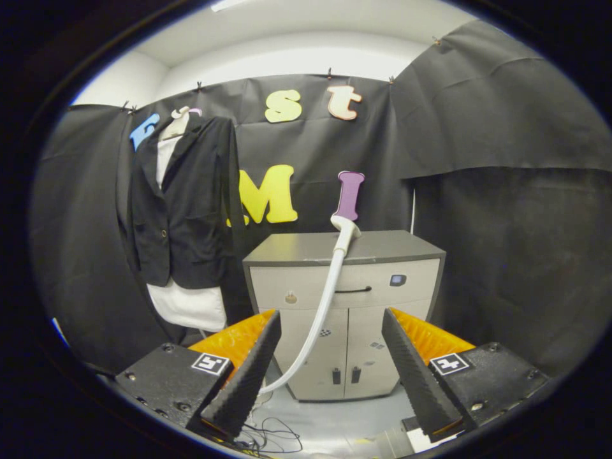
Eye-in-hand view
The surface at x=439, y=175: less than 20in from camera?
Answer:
no
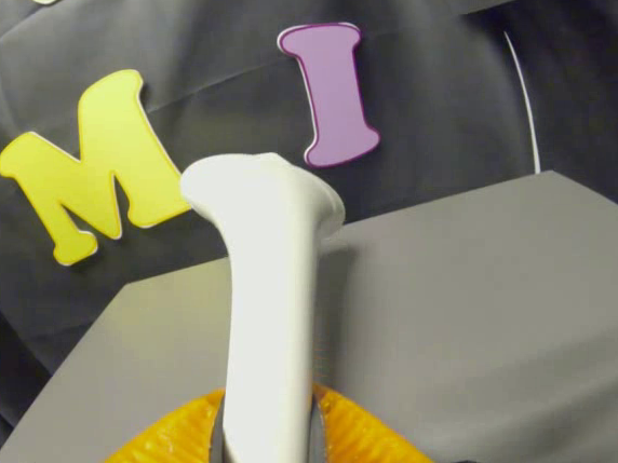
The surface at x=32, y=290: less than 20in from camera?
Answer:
no
